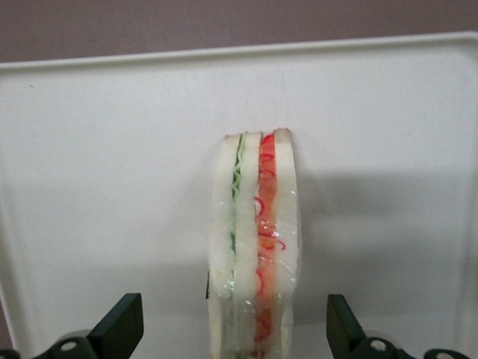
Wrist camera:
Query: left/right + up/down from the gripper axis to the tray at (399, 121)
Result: Move 10.9 cm right and 9.5 cm up.
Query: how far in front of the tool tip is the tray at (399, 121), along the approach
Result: About 6.9 cm, forward only.
